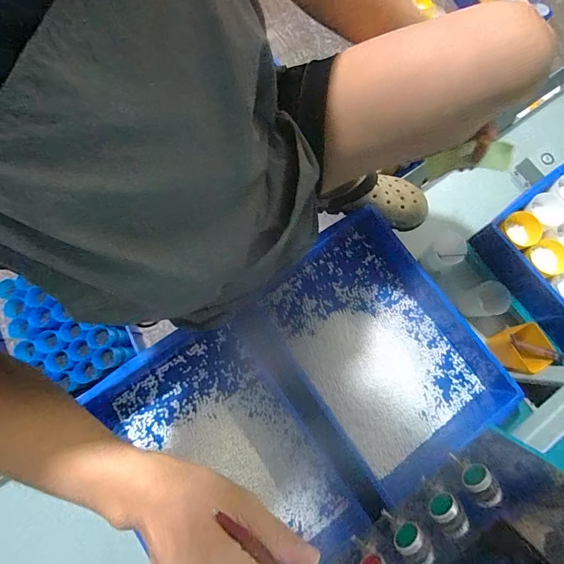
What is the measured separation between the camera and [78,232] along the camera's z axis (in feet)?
0.698

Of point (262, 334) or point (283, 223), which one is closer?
point (283, 223)

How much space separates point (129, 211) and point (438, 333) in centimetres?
58.2

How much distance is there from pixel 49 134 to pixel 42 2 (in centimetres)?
5.5

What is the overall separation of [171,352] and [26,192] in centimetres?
51.8

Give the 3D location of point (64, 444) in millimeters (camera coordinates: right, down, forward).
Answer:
(-155, 117, 281)

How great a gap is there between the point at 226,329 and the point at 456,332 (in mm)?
424

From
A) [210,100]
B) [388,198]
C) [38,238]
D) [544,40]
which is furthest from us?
[388,198]

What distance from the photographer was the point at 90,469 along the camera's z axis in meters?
0.272

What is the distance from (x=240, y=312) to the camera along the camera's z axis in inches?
26.30

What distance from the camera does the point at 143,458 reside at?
277mm

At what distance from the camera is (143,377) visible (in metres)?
0.661

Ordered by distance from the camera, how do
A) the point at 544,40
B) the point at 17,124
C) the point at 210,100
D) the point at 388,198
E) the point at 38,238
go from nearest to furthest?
the point at 17,124 < the point at 38,238 < the point at 210,100 < the point at 544,40 < the point at 388,198

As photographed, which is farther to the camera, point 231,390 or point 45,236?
point 231,390

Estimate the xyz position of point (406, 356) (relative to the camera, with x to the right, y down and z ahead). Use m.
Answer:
(0.232, 0.135, 0.642)

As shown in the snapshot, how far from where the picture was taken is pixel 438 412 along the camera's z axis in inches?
24.37

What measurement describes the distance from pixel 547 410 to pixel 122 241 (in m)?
0.712

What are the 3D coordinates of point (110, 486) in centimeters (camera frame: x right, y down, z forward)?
(-11.8, 14.2, 27.1)

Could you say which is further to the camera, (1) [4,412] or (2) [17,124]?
(1) [4,412]

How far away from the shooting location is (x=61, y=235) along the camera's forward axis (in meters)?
0.207

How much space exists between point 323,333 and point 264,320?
0.112 metres

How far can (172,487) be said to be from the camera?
262 millimetres

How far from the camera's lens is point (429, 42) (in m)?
0.321
